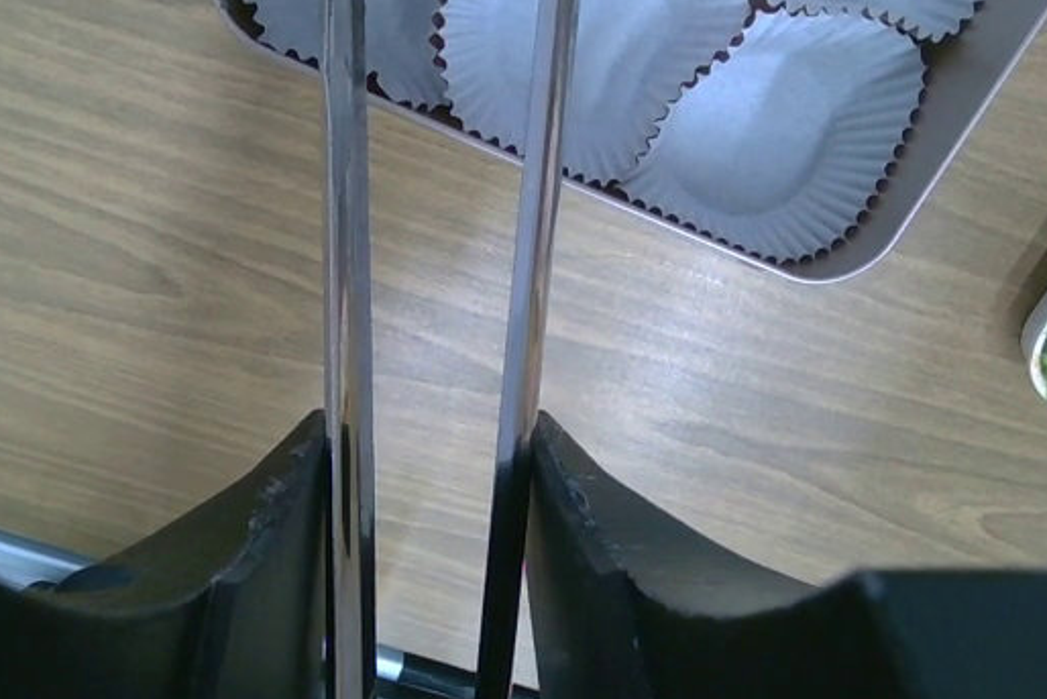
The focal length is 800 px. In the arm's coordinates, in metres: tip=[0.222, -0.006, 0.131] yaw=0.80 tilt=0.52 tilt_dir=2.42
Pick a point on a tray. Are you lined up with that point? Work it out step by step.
Tray: at (968, 66)
Where the gripper would land: (442, 255)
Error right in the image ≈ 0.133 m
Error up in the image ≈ 0.061 m
Image right, in the arm's axes = (cos(yaw), sin(yaw)) = (cos(0.80), sin(0.80)) = (0.697, 0.717)
Image up, in the arm's axes = (-sin(yaw), cos(yaw)) = (-0.717, 0.697)
Move = error right × image right + error up × image up = 0.133 × (0.697, 0.717) + 0.061 × (-0.717, 0.697) = (0.049, 0.138) m
Goal = tip + move = (0.222, -0.006) + (0.049, 0.138) = (0.271, 0.132) m
Length of the move = √(0.049² + 0.138²) = 0.146 m
Lined up (within 0.02 m)? 0.146 ≥ 0.02, so no
